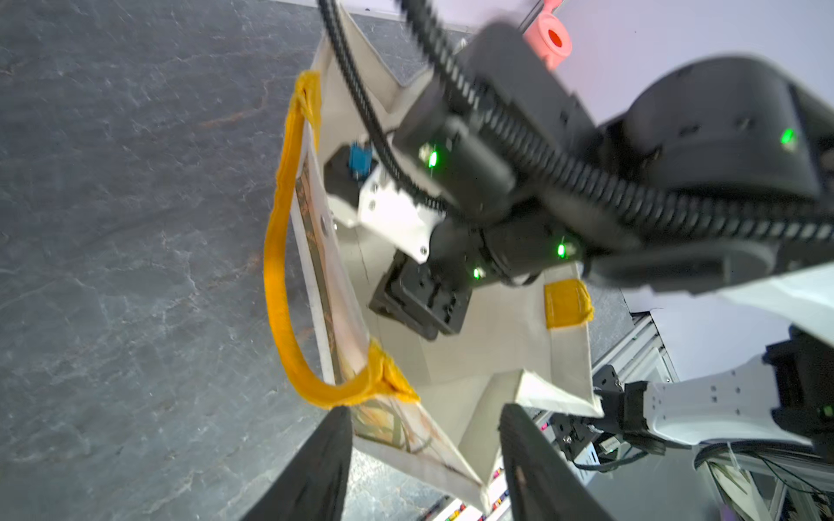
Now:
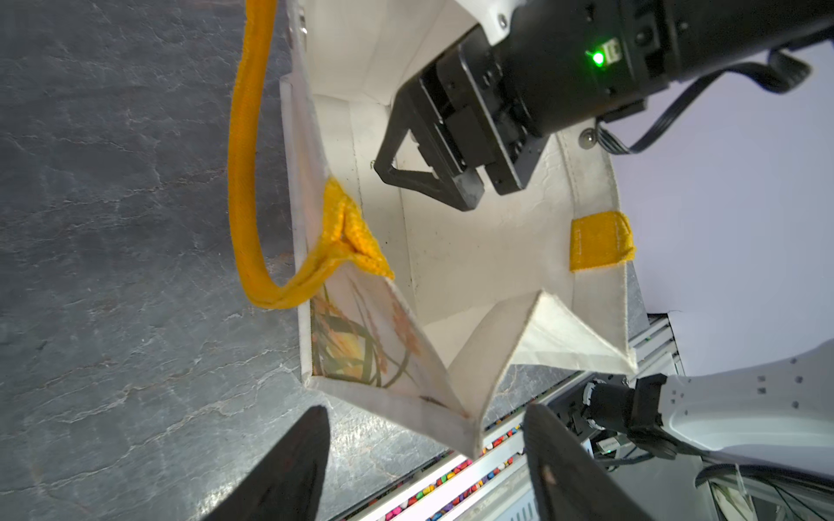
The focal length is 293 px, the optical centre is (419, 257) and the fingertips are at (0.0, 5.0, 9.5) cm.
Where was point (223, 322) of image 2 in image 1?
[263, 400]
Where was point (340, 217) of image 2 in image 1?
[381, 368]
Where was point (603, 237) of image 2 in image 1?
[569, 301]
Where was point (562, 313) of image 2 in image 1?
[541, 383]
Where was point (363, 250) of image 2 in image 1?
[398, 387]
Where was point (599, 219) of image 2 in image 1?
[564, 286]
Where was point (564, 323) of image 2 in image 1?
[544, 388]
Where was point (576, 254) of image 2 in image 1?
[550, 315]
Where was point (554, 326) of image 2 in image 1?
[537, 392]
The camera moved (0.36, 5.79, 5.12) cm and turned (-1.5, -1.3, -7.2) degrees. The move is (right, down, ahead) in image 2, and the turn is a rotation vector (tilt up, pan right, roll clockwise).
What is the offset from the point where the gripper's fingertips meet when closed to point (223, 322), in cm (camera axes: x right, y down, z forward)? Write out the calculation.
In image 1: (263, 400)
Lens distortion: small, but non-square pixels can throw off triangulation
Estimated depth ≈ 27.3 cm
Right of the camera ≈ -18.3 cm
Down from the camera ≈ 5.7 cm
From the fingertips = (right, down, depth) - fingertips = (-18.3, 5.7, 27.3) - (0.0, 5.0, 9.5) = (-18.3, 0.7, 17.8) cm
Between the fingers? no
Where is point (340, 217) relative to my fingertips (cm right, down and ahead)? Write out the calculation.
In image 1: (381, 368)
Lens distortion: small, but non-square pixels can throw off triangulation
Estimated depth ≈ 9.4 cm
Right of the camera = (x - centre x) × depth / focal length = (340 - 419) × 9.4 / 293 = -2.5 cm
Down from the camera = (y - centre y) × depth / focal length = (217 - 257) × 9.4 / 293 = -1.3 cm
From the fingertips = (right, down, depth) - fingertips = (-2.5, -1.3, 9.4) - (0.0, 5.0, 9.5) = (-2.5, -6.3, -0.1) cm
Between the fingers? no
